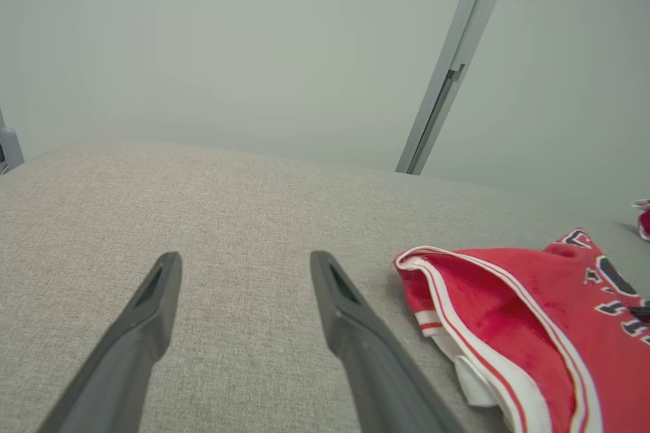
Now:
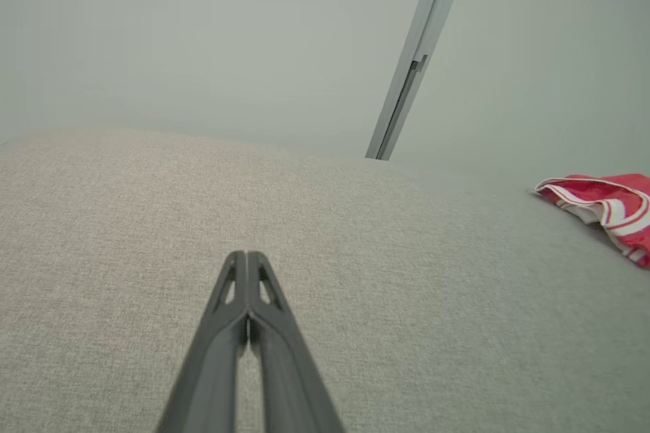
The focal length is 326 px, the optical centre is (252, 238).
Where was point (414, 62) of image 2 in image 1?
[450, 71]
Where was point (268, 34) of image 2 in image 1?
[298, 45]
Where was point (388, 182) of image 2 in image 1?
[423, 201]
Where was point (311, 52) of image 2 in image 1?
[342, 63]
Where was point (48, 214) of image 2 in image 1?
[76, 234]
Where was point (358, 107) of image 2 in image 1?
[389, 118]
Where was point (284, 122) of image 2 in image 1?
[311, 133]
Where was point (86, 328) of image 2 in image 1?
hidden
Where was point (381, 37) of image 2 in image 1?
[415, 46]
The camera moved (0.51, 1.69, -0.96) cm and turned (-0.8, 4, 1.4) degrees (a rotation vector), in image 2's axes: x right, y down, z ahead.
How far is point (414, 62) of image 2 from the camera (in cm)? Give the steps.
Same point in image 1: (450, 71)
Lens distortion: small
With the camera's turn undone = (450, 71) rotated by (0.8, -4, -1.4) degrees = (417, 67)
Parallax in y = 67 - 62 = 5 px, too small to triangulate
Depth ~ 71.4 cm
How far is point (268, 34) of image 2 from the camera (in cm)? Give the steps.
Same point in image 1: (298, 45)
Lens distortion: small
With the camera's turn undone = (298, 45) rotated by (0.8, -4, -1.4) degrees = (270, 39)
Parallax in y = 39 - 34 = 5 px, too small to triangulate
Depth ~ 67.4 cm
